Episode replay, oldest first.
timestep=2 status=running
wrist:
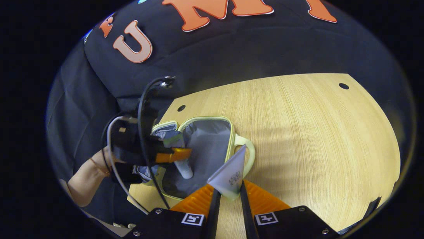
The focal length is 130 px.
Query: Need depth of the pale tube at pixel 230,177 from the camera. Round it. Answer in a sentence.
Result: It's 0.11m away.
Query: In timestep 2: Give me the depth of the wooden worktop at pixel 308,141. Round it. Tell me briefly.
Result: 0.27m or so.
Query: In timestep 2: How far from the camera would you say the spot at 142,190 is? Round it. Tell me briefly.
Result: Around 0.39m.
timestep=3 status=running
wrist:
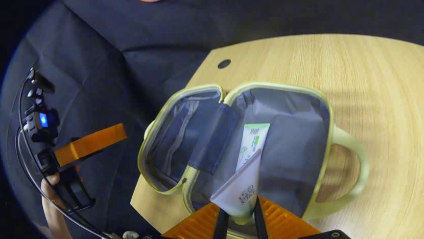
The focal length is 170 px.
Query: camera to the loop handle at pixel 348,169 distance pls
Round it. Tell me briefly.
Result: Around 0.19m.
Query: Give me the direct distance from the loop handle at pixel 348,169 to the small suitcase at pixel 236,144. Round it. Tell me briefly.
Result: About 0.22m.
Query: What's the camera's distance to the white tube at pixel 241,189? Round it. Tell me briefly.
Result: About 0.11m.
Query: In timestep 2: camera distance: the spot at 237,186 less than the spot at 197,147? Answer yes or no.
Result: yes
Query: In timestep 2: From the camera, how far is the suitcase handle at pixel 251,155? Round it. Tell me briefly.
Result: Depth: 0.31m.
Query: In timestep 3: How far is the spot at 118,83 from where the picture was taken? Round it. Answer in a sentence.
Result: It's about 0.67m away.
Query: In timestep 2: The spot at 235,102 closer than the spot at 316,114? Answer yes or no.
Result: no
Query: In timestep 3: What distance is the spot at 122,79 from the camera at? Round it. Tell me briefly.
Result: Roughly 0.69m from the viewpoint.
